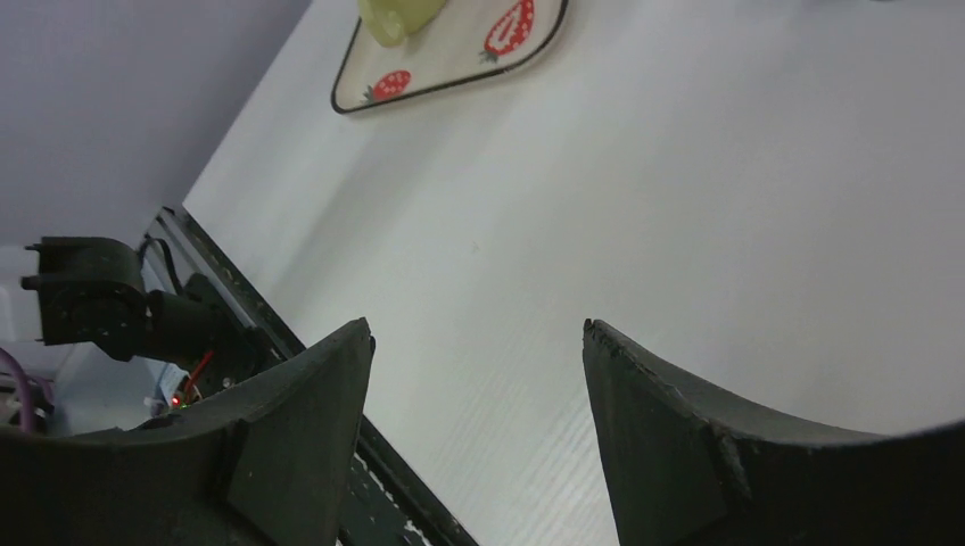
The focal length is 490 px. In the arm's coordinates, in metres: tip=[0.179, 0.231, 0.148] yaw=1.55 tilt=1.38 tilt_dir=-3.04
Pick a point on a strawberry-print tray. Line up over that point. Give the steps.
Strawberry-print tray: at (484, 36)
Spot straight below the gripper: (620, 406)
Gap right in the picture ≈ -0.077 m
Gap up in the picture ≈ 0.322 m
Picture right, in the arm's axes = (cos(yaw), sin(yaw)) = (cos(1.55), sin(1.55)) = (0.021, 1.000)
Picture up, in the arm's axes = (-sin(yaw), cos(yaw)) = (-1.000, 0.021)
Move = gap right × picture right + gap up × picture up = -0.077 × (0.021, 1.000) + 0.322 × (-1.000, 0.021) = (-0.324, -0.070) m
Target = tip + move = (0.179, 0.231) + (-0.324, -0.070) = (-0.145, 0.161) m
Length of the move = √((-0.324)² + (-0.070)²) = 0.331 m
Lined up before moving (within 0.02 m)? 0.331 ≥ 0.02, so no
